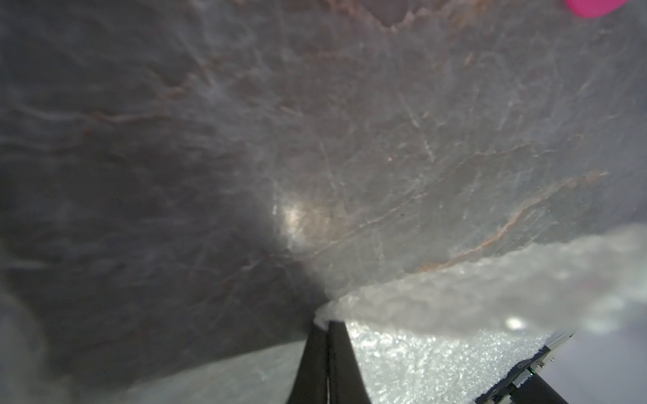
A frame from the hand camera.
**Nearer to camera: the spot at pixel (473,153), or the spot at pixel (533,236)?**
It looks like the spot at pixel (473,153) is nearer.

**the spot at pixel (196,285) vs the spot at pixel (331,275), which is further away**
the spot at pixel (331,275)

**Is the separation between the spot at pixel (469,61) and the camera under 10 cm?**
yes

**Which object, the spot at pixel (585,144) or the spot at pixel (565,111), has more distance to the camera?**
The spot at pixel (585,144) is further away.

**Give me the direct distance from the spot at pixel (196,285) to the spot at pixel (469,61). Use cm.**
~9.5 cm

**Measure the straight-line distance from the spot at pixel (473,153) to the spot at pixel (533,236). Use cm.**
It comes to 10.8 cm.

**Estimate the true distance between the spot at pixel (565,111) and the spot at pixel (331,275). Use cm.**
11.7 cm or so.

